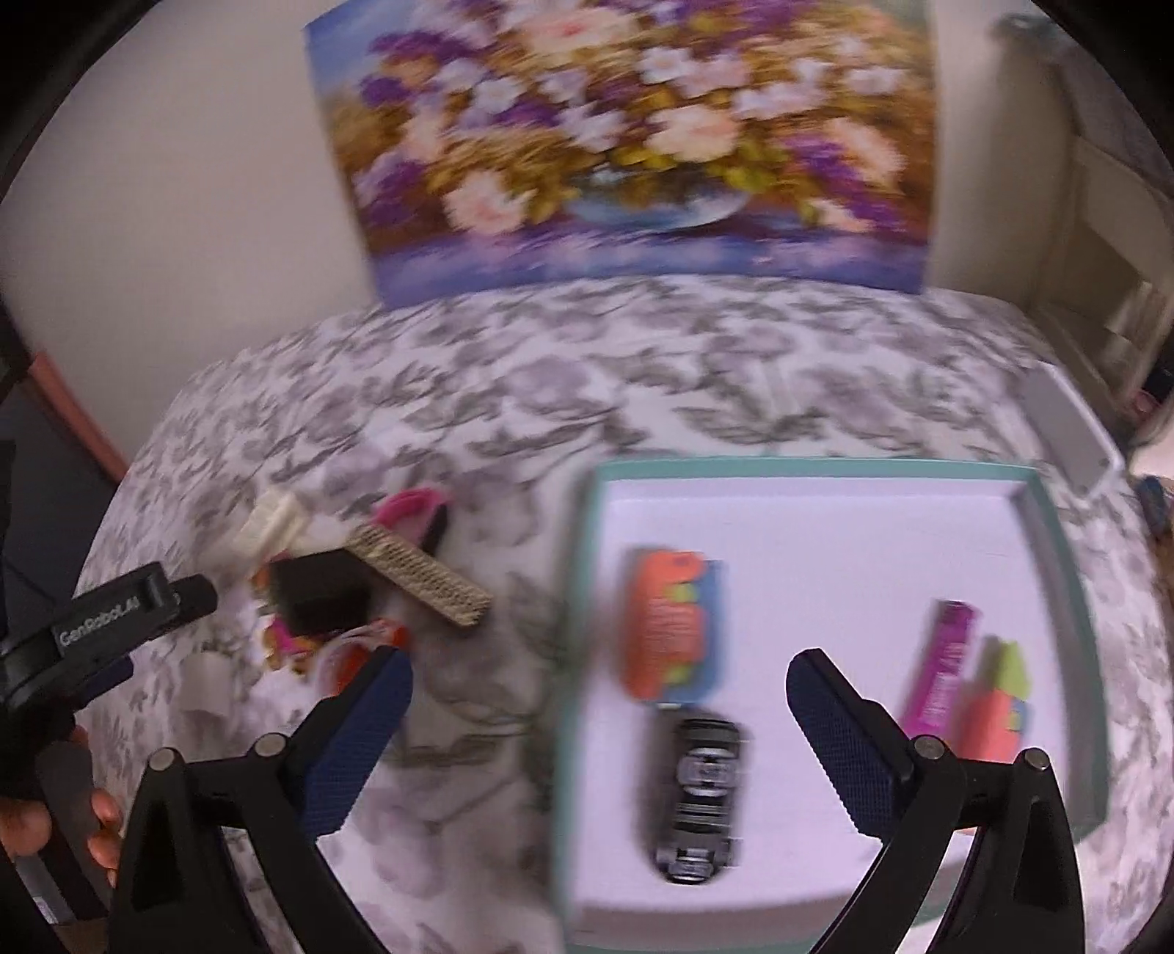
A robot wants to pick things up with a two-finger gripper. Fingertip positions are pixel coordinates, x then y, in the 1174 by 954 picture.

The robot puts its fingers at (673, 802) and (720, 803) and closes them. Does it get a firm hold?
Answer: No

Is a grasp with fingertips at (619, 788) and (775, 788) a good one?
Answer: Yes

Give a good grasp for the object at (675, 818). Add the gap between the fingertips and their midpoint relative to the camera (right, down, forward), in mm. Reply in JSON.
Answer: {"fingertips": [[636, 799], [756, 803]], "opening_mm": 51, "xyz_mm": [42, 118, 157]}

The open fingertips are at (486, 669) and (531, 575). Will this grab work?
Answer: No

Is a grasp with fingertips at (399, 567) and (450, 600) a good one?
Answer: No

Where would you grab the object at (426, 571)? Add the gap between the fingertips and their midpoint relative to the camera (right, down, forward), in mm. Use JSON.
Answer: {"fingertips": [[407, 619], [448, 553]], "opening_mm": 44, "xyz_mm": [-90, 37, 229]}

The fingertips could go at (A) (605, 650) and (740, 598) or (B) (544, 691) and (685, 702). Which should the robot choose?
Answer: A

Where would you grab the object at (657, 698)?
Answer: [[605, 632], [743, 638]]

